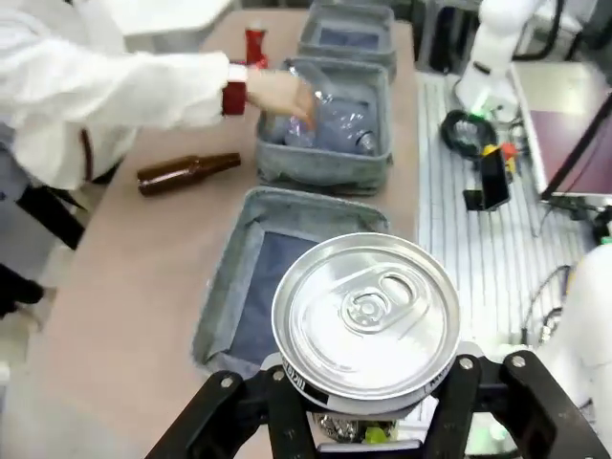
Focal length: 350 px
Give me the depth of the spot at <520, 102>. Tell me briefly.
The camera is separated from the spot at <520, 102> by 86.2 cm.
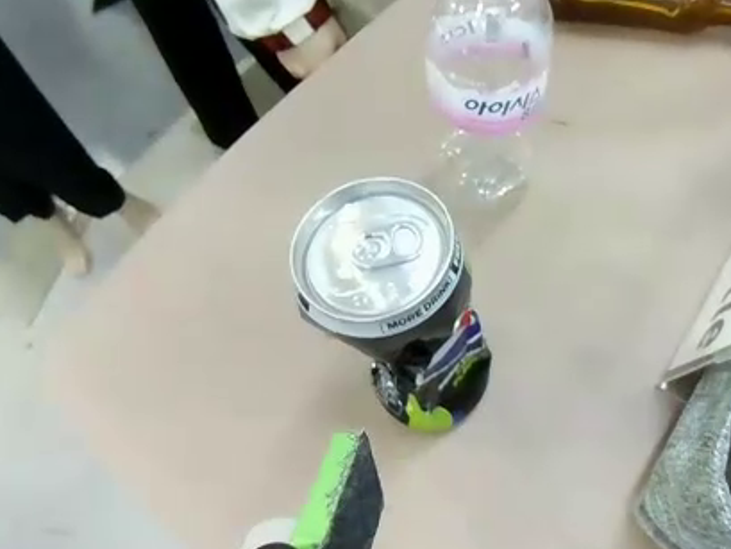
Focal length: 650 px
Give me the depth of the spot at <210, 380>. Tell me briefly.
The camera is separated from the spot at <210, 380> by 33.8 cm.
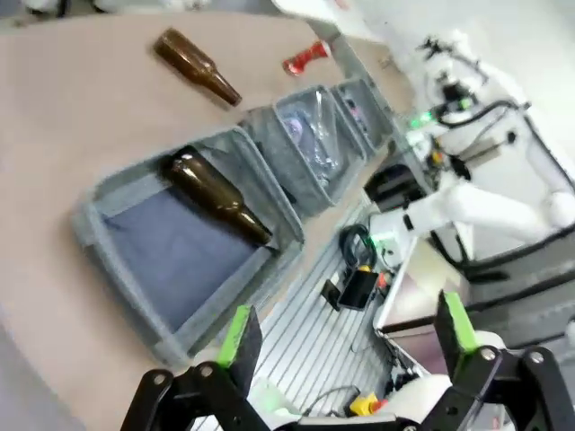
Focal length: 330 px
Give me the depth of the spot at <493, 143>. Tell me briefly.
The camera is separated from the spot at <493, 143> by 205.2 cm.
